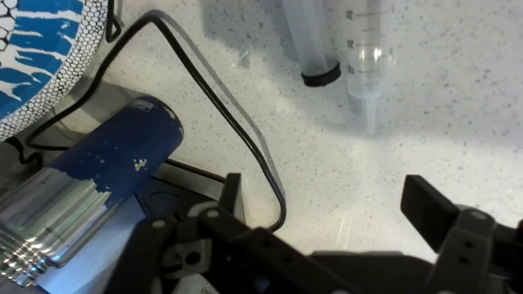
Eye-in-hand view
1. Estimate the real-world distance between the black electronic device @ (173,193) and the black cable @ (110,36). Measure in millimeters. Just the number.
205
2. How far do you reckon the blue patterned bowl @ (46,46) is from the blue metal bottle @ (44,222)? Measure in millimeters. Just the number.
165
